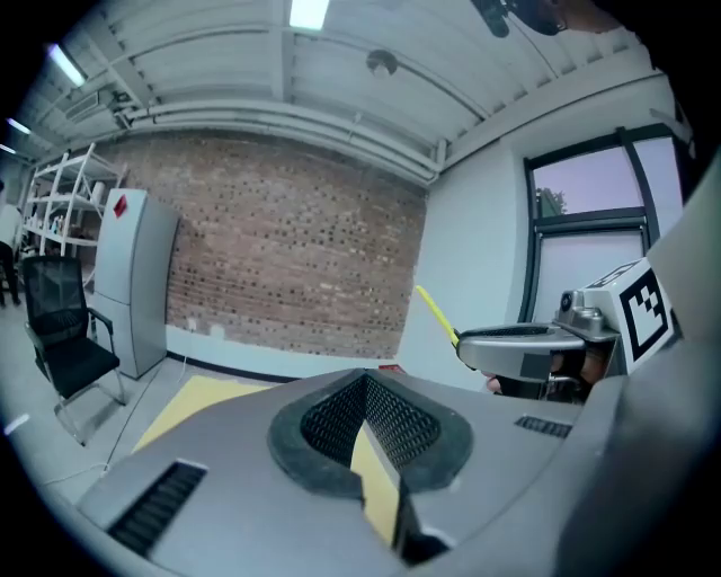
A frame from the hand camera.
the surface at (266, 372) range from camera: 1.4 m
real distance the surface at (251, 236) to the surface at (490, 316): 2.0 m
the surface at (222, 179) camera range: 1.2 m
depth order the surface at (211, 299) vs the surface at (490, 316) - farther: The surface at (211, 299)
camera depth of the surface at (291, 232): 1.4 m
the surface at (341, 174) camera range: 1.5 m
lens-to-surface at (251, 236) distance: 1.3 m
